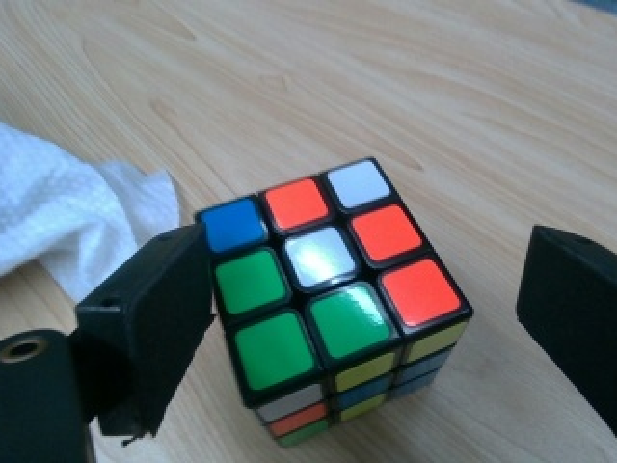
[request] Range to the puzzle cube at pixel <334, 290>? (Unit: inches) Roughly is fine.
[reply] 4 inches
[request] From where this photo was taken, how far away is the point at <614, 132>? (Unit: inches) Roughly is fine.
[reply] 8 inches
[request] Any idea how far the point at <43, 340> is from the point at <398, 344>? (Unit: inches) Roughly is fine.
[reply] 3 inches
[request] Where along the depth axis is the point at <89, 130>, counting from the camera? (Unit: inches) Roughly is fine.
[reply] 9 inches
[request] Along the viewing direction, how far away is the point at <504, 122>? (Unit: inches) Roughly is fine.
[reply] 8 inches
